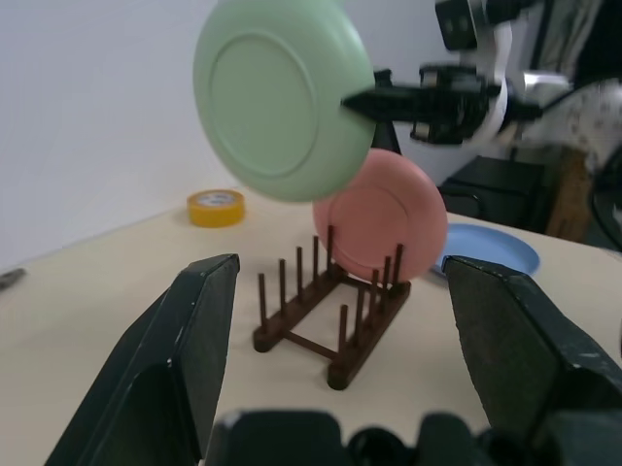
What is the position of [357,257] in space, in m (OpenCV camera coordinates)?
(0.058, 0.029, 0.489)

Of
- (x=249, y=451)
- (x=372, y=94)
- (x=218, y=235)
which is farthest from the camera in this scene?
(x=218, y=235)

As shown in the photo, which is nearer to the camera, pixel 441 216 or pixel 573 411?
pixel 573 411

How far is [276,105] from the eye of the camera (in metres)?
0.309

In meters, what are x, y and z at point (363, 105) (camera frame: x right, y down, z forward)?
(0.038, -0.094, 0.275)

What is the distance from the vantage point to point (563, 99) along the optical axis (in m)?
0.310

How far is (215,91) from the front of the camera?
33.3 cm

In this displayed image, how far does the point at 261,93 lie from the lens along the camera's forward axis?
0.311 meters

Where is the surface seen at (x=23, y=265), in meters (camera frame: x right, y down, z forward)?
(-0.429, 0.046, 0.565)

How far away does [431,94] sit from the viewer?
270mm

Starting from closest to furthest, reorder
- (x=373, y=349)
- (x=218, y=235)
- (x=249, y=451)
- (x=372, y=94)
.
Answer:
(x=249, y=451)
(x=372, y=94)
(x=373, y=349)
(x=218, y=235)

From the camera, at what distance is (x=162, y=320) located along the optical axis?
0.221 ft

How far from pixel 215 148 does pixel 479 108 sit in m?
0.230

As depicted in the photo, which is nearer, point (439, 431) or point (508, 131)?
point (439, 431)

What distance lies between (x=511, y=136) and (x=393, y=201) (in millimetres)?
152

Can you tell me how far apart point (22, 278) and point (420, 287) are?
0.561 metres

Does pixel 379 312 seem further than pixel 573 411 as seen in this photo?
Yes

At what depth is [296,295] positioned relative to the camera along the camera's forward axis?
0.486 m

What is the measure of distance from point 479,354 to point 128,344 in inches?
2.80

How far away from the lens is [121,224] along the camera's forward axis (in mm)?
685

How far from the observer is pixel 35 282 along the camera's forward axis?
0.525 meters

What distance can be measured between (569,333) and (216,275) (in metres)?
0.069

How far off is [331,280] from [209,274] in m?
0.447
